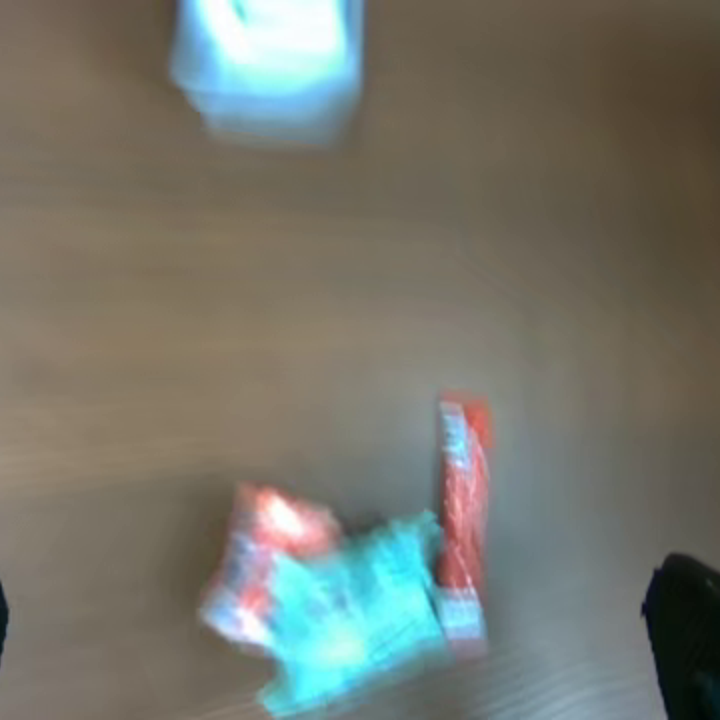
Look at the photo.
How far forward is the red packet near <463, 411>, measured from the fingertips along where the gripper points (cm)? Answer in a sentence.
Counting only the direction the gripper points, the red packet near <463, 411> is ahead of the jaw tips by 31.0 cm.

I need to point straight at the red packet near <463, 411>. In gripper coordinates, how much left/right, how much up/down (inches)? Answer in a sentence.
To center the red packet near <463, 411> on the tool axis, the gripper moves 3.5 in to the right and 5.9 in down.

